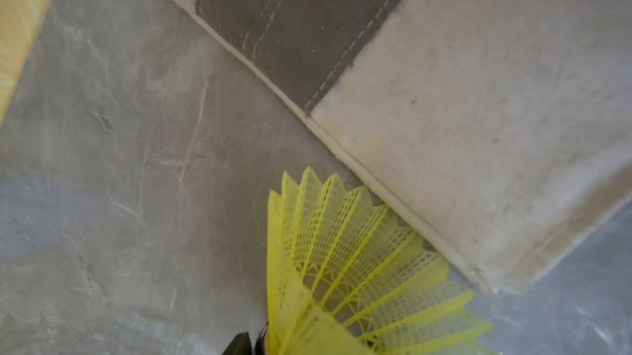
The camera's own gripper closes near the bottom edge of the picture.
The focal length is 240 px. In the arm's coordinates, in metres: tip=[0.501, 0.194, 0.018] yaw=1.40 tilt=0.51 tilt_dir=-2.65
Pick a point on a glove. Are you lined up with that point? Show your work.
Glove: pixel (469, 145)
Going straight down, the gripper lands at: (311, 333)
Gap right in the picture ~ 0.055 m
Gap up in the picture ~ 0.072 m
Picture right, in the arm's axes = (cos(yaw), sin(yaw)) = (cos(1.40), sin(1.40)) = (0.170, 0.985)
Picture up, in the arm's axes = (-sin(yaw), cos(yaw)) = (-0.985, 0.170)
Move = gap right * picture right + gap up * picture up = 0.055 * (0.170, 0.985) + 0.072 * (-0.985, 0.170) = (-0.062, 0.066) m
Goal = tip + move = (0.501, 0.194) + (-0.062, 0.066) = (0.439, 0.260) m
Distance to move = sqrt((-0.062)**2 + 0.066**2) = 0.091 m
Lined up (within 0.02 m)? 0.091 >= 0.02, so no
